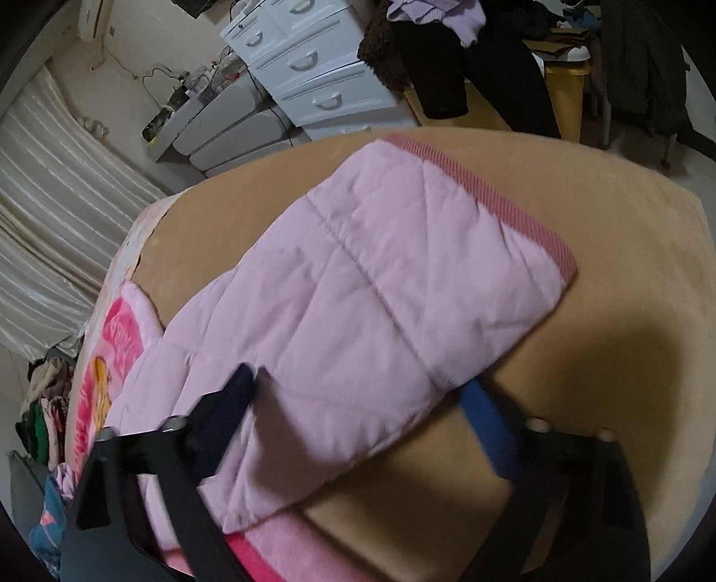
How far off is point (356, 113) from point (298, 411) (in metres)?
1.07

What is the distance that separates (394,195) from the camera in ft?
0.40

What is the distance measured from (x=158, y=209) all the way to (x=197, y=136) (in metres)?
1.04

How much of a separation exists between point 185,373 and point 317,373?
10.0 centimetres

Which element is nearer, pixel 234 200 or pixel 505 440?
pixel 505 440

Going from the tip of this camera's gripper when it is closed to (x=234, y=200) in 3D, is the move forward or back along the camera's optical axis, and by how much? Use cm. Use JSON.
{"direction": "forward", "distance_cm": 14.4}

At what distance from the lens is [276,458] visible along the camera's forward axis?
93mm

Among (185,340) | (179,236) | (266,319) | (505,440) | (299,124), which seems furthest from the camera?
(299,124)

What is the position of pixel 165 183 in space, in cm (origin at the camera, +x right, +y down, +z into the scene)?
(-181.7, -105.8, 200.2)

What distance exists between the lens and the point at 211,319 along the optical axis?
0.480 ft

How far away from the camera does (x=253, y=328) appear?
124 millimetres

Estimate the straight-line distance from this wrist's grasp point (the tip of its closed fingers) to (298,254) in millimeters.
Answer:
63

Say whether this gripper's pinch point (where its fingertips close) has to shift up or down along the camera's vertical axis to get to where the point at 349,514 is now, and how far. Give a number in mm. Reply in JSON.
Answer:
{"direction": "down", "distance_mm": 56}

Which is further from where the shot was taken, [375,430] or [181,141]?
[181,141]

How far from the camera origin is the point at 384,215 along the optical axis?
120mm

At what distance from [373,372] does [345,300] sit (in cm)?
3.1

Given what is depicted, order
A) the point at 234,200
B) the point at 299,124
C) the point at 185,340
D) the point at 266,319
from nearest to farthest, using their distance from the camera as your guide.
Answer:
1. the point at 266,319
2. the point at 185,340
3. the point at 234,200
4. the point at 299,124

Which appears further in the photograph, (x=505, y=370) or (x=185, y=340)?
(x=185, y=340)

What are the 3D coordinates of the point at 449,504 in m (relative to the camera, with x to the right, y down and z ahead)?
(0.035, 0.077, 0.075)

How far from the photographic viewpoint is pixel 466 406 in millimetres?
89

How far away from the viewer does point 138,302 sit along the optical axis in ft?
1.05

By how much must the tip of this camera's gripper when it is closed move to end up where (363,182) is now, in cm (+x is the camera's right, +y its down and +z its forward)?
(0.3, -9.4, 0.5)

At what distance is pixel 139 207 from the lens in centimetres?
184.8

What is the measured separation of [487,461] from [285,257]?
0.13 meters

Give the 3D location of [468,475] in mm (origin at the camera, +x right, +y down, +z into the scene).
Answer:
(41, 65, 77)

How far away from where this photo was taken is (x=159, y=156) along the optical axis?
173.3 cm

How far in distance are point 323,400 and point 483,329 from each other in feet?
0.21
